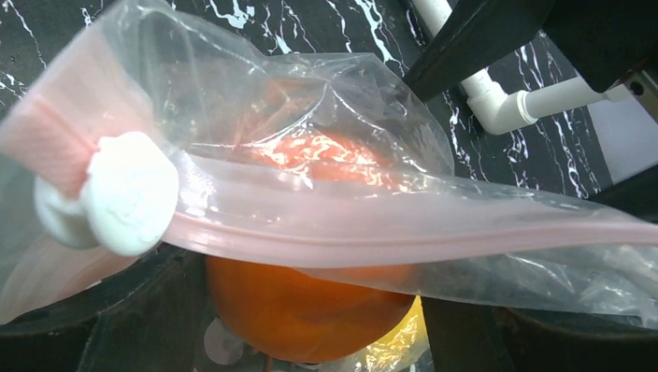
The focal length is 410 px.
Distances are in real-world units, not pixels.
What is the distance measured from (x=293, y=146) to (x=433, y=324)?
0.070m

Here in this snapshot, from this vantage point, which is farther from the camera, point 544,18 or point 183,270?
point 544,18

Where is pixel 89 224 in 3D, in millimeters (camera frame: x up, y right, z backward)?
(-8, -47, -78)

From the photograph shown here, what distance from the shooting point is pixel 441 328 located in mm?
116

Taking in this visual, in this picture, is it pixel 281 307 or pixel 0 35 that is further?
pixel 0 35

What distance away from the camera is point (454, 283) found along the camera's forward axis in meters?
0.090

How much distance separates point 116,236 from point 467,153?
36.7cm

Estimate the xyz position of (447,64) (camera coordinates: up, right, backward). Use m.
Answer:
(0.048, 0.047, -0.161)

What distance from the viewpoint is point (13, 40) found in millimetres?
191

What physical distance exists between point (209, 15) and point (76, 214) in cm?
21.4

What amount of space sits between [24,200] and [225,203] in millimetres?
132

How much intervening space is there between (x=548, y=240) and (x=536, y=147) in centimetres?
45.1

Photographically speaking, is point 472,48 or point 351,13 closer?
point 472,48

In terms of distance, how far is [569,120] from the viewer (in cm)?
55.7

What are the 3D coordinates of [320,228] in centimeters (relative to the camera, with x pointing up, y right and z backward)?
(-1.0, -0.2, -9.4)

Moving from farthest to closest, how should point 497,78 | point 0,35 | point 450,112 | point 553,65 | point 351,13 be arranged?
point 553,65 → point 497,78 → point 450,112 → point 351,13 → point 0,35

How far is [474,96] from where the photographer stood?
15.64 inches

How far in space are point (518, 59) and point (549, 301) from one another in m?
0.486

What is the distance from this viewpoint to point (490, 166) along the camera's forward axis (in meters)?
0.418

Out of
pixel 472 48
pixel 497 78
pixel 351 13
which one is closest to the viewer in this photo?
pixel 472 48

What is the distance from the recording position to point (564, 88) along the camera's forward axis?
351 millimetres

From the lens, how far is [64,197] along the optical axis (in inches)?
3.02

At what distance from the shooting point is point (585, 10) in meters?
0.155
